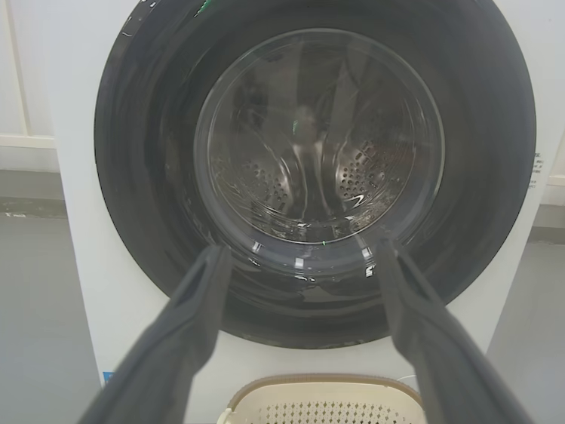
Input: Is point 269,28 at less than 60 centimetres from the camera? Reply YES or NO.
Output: YES.
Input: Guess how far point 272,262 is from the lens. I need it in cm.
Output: 50.0 centimetres.
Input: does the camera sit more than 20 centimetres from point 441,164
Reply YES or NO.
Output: YES.
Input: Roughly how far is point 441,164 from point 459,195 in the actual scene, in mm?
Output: 43 millimetres.
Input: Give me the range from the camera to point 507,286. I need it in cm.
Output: 51.4 centimetres.
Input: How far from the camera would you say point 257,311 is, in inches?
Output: 19.2 inches.
